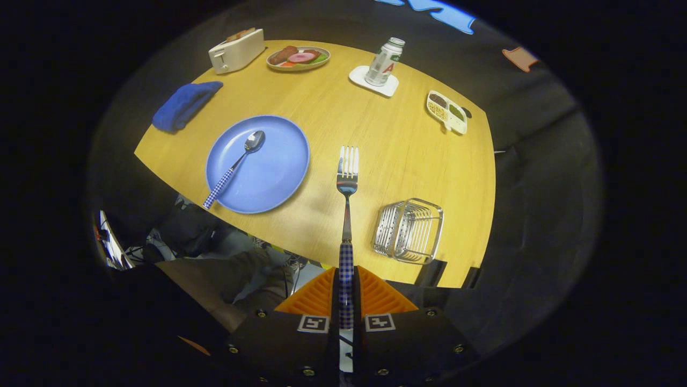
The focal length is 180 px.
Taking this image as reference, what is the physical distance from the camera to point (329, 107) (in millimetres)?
348

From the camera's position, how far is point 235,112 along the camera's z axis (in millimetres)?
309

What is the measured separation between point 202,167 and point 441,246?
0.566m

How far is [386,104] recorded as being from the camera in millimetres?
380

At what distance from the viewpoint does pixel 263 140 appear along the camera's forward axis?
0.300 metres

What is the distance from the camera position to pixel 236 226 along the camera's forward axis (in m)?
0.286

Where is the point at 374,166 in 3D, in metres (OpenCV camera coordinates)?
(0.056, -0.077, 0.344)

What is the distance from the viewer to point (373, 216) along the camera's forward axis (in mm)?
327

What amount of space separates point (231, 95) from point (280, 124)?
0.238 metres

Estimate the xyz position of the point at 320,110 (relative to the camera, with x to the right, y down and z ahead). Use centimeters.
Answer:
(-6.0, -23.1, 34.3)

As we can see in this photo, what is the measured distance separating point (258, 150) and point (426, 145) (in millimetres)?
377

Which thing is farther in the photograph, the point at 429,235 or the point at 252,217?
the point at 429,235

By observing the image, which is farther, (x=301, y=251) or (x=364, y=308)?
(x=301, y=251)

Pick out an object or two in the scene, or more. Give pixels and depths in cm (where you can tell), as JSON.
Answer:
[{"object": "folded blue cloth", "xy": [185, 104]}, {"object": "spoon", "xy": [235, 163], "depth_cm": 27.9}, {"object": "wire cutlery holder", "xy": [409, 230]}, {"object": "blue plate", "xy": [269, 178], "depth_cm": 29.8}, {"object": "wooden table", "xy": [397, 150], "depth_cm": 36.0}, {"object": "white coaster", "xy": [387, 88], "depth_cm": 38.5}]

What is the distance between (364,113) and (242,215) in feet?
1.193

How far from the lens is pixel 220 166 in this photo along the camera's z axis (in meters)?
0.276

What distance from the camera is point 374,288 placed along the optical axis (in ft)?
0.338

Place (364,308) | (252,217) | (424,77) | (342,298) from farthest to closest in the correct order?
(424,77)
(252,217)
(342,298)
(364,308)
